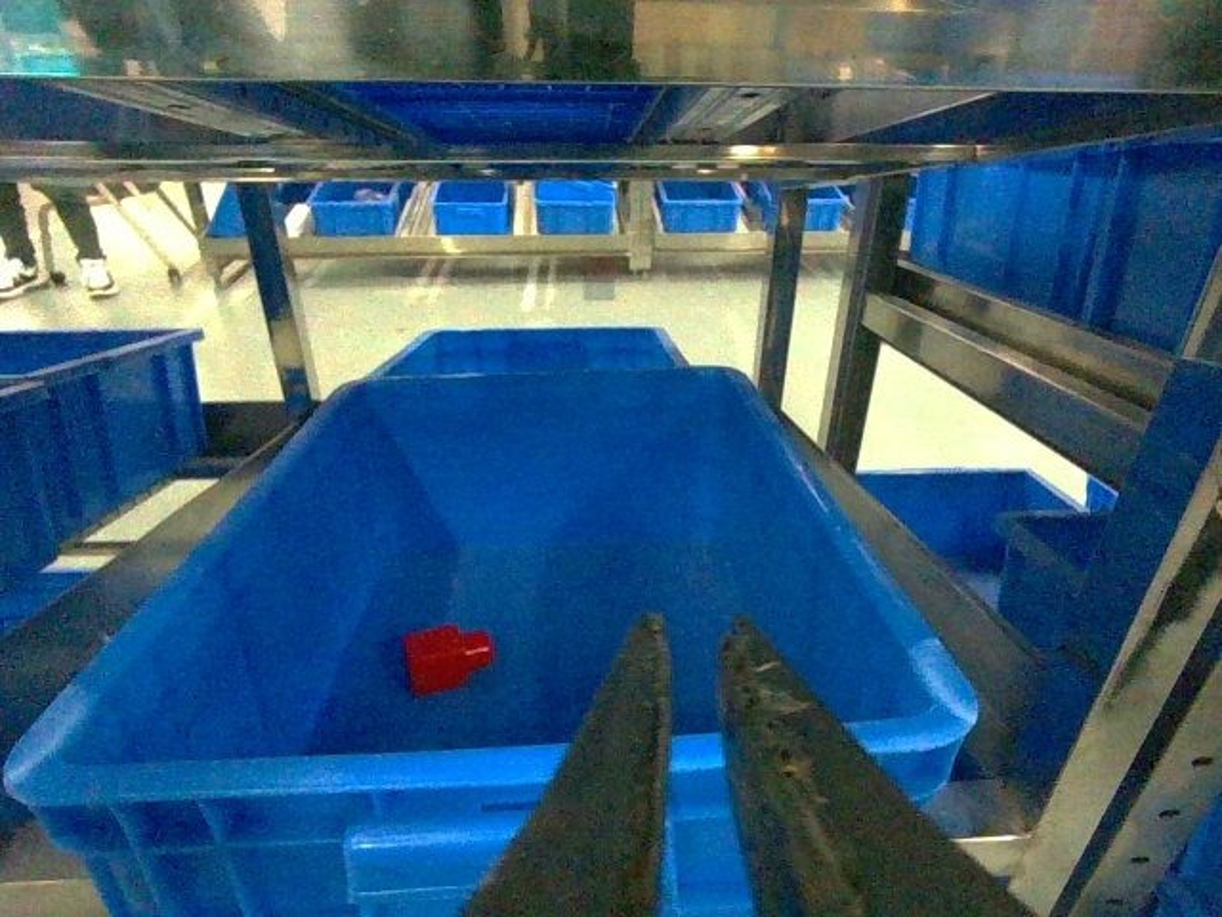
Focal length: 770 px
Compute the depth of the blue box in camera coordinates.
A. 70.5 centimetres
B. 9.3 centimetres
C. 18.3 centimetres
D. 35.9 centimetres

D

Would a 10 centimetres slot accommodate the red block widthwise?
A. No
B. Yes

B

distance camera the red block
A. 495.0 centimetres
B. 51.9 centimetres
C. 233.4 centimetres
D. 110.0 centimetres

B

